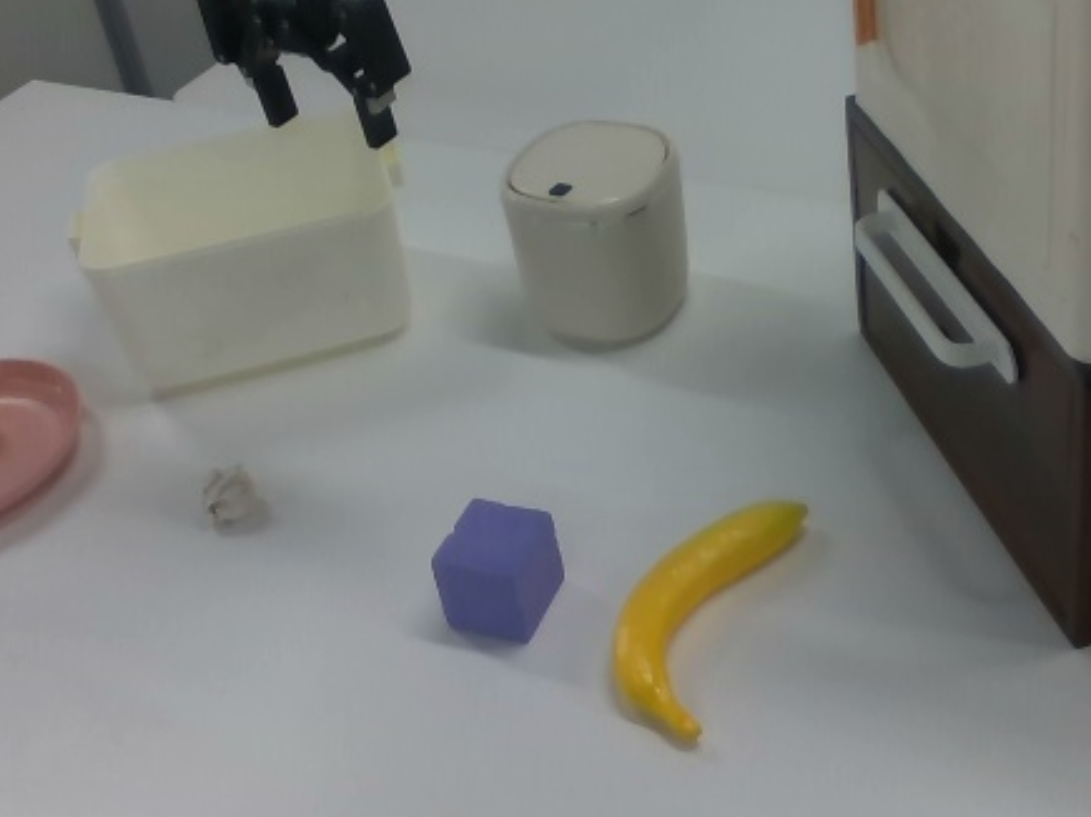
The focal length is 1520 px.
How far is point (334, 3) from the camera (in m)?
0.90
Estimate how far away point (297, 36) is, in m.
0.92
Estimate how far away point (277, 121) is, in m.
1.00
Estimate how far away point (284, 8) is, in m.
0.92
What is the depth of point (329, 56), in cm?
91.9
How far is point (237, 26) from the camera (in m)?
0.98
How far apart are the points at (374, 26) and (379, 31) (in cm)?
0.5
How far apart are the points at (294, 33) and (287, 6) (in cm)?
1.8
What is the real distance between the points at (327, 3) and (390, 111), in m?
0.08
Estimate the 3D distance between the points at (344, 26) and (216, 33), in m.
0.12
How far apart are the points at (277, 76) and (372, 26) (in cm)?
11.8
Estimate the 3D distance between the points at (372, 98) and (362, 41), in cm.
4.6
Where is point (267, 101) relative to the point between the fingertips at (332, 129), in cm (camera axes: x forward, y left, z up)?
0.7, 4.4, 1.9
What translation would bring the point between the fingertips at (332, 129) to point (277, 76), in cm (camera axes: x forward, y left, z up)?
1.1, 3.8, 3.5
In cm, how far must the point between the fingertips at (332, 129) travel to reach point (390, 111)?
6.0
